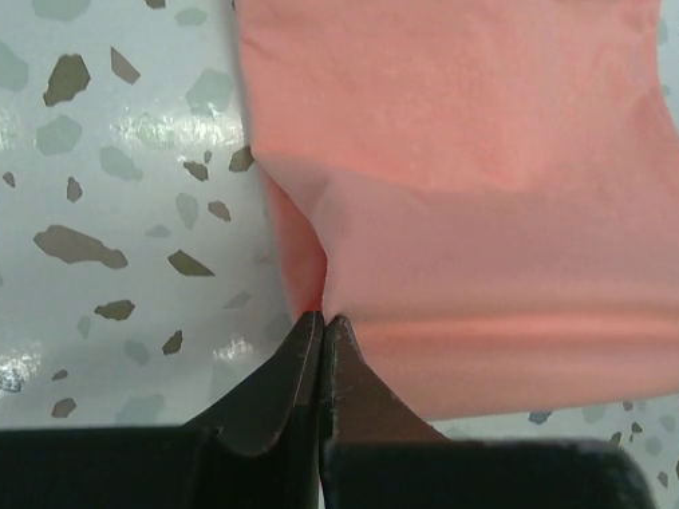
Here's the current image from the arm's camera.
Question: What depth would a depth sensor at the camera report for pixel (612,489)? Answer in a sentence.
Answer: I'd say 1.2 in.

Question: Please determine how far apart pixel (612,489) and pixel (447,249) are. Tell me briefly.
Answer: Approximately 6.9 in.

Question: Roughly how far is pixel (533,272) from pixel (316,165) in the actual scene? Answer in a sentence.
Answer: That's roughly 3.9 in.

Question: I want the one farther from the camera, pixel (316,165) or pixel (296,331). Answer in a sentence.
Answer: The more distant is pixel (316,165).

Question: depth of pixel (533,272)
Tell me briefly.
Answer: Looks like 8.3 in.

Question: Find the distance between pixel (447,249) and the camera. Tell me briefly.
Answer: About 8.0 in.

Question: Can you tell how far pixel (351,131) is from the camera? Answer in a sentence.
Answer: The camera is 8.4 in from pixel (351,131).

